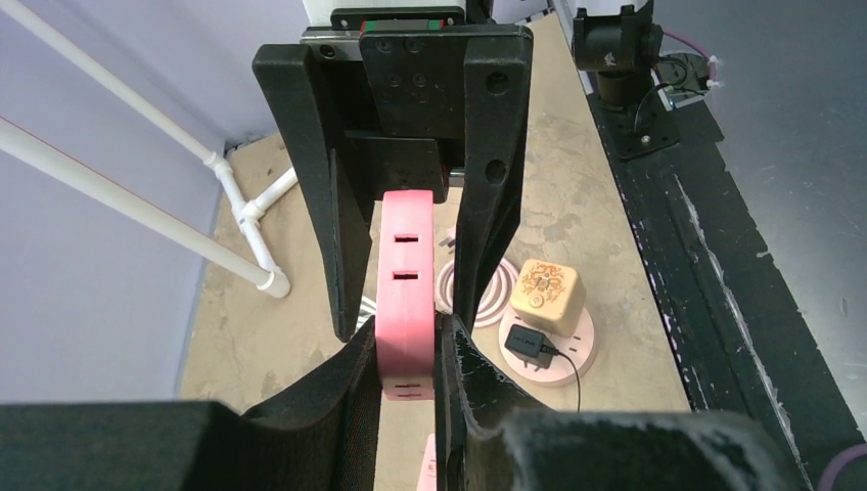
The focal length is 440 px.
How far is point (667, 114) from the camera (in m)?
0.535
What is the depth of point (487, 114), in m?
0.148
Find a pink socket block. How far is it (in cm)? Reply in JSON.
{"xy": [405, 283], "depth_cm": 12.6}
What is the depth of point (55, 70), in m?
0.679
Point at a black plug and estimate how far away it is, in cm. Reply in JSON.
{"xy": [528, 343], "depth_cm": 41.8}
